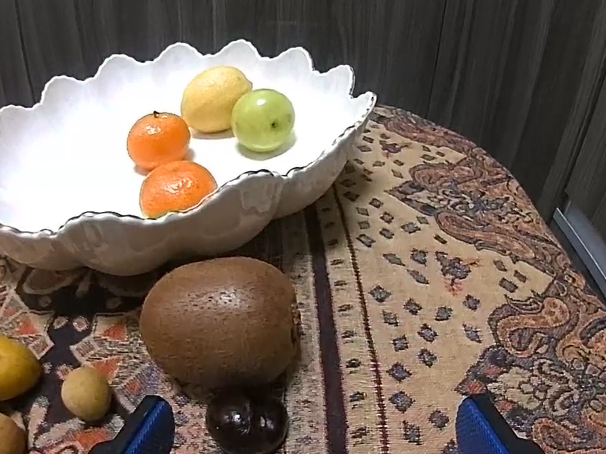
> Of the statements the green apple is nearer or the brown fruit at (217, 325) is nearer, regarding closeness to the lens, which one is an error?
The green apple is nearer
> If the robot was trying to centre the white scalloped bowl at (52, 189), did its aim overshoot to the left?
No
